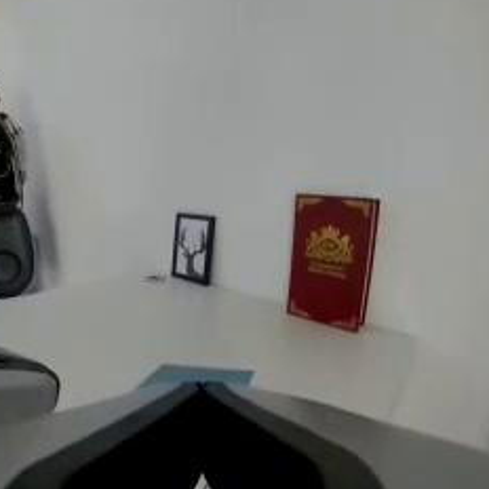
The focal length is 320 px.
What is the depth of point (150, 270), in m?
1.093
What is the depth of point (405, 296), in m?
0.571
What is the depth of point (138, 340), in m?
0.568
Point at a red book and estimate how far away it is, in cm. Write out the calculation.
Location: (336, 228)
Endpoints: (290, 258), (370, 265)
Size in the image = √((370 - 290)² + (265 - 258)²) = 80 px
Physical size ≈ 16.9 cm
Distance from the camera = focal length · physical size / size in the image = 320 · 16.9 / 80 = 67.6 cm
